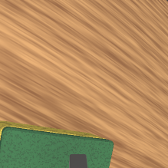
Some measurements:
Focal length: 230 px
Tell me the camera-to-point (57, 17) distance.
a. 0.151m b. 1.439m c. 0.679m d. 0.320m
a.

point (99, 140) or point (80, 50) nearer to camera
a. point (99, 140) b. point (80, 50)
a.

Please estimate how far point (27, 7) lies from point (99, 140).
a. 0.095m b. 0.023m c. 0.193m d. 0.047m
a.

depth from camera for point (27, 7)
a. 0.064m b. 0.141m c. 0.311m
b.

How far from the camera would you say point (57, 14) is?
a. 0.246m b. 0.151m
b.

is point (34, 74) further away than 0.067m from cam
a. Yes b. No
a.

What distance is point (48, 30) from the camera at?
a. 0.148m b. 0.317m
a.

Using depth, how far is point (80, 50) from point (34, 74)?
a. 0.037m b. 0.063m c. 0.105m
a.

